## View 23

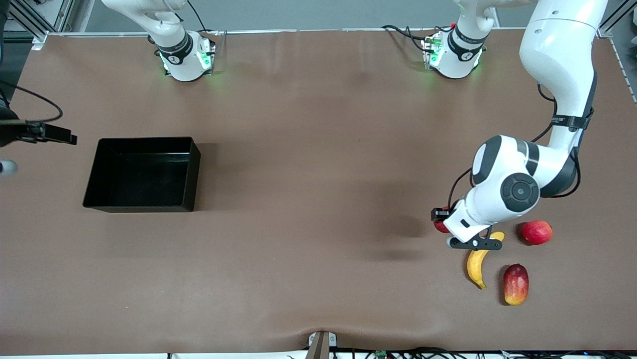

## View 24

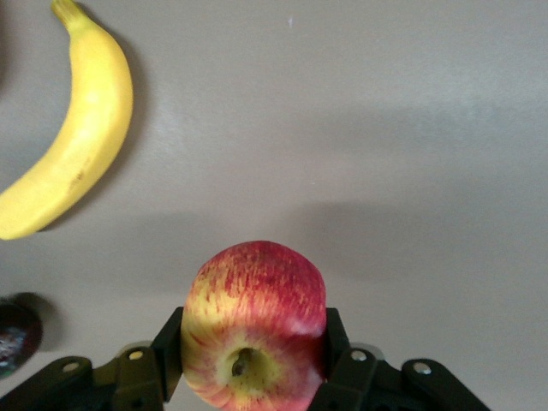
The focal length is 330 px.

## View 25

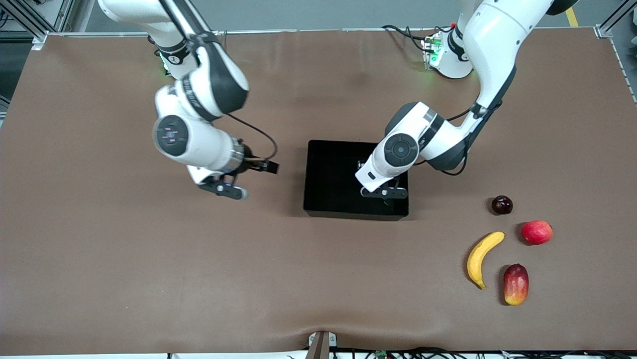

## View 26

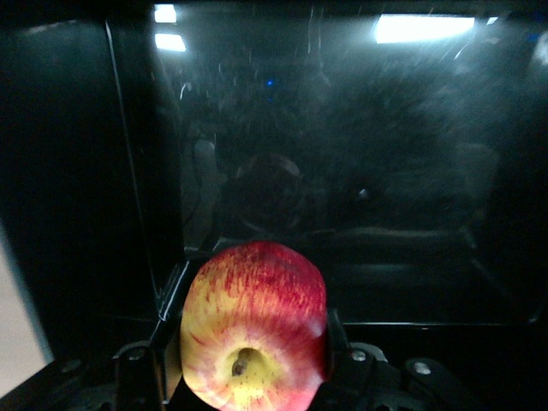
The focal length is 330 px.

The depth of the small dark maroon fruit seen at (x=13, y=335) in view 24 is 26.5 cm.
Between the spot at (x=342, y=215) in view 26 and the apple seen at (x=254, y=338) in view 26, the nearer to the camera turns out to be the apple seen at (x=254, y=338) in view 26.
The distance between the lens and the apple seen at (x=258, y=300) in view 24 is 12.7 cm.
